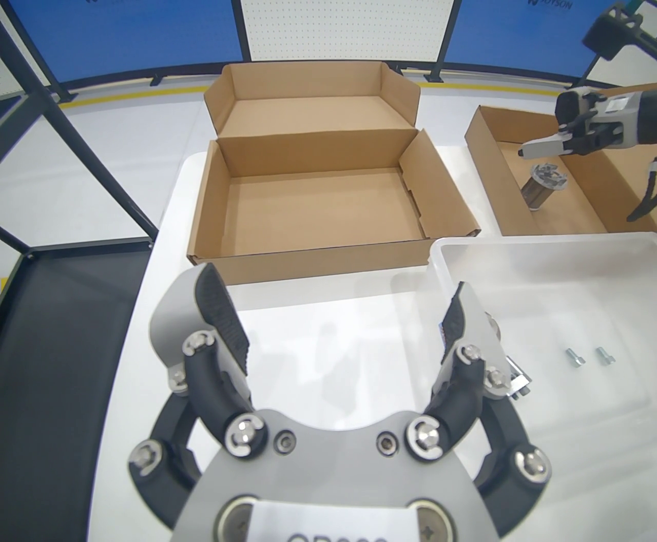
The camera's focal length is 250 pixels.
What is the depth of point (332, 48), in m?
1.468
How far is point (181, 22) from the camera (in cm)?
124.2
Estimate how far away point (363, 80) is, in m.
0.466
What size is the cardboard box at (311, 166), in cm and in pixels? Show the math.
True size ≈ 31.4 cm
Edge pixels: (203, 176), (438, 156)
Size in the image = sqrt((438 - 203)^2 + (176 - 156)^2) = 236 px
